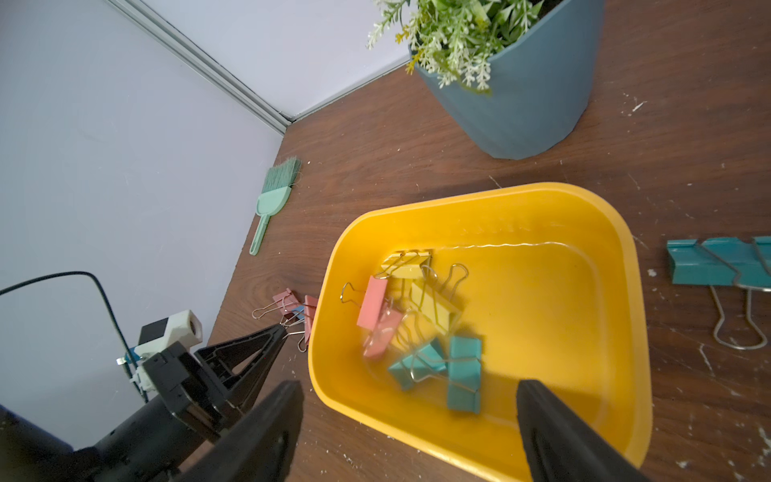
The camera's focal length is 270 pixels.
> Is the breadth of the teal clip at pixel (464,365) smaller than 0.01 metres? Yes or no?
no
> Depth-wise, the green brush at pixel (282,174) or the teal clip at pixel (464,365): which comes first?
the teal clip
